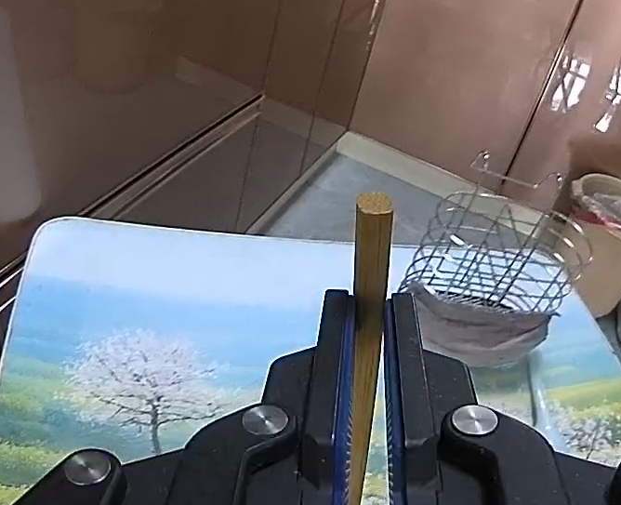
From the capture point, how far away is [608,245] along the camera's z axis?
111.7 centimetres

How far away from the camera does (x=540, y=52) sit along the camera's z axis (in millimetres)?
1190

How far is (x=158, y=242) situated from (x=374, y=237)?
457mm

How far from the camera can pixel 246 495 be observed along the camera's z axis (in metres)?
0.072

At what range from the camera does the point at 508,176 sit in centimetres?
140.4

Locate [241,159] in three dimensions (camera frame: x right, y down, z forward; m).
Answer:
(-0.115, -0.151, 0.932)

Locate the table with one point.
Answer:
(134, 314)

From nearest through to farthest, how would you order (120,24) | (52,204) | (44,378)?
(44,378) → (120,24) → (52,204)

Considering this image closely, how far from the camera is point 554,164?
133.1cm

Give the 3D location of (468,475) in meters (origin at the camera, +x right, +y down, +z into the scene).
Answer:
(0.021, 0.032, 0.074)

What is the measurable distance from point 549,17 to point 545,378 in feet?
3.132

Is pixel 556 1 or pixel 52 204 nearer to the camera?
pixel 52 204

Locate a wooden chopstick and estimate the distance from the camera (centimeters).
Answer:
(368, 324), 11.9 centimeters

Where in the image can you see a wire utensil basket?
(487, 268)

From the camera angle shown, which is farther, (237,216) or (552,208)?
(552,208)

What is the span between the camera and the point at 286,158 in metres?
1.148

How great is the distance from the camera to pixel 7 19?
362 millimetres

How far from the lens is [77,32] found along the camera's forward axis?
0.443 m

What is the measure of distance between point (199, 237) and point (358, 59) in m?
0.904

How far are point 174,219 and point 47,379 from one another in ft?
1.400
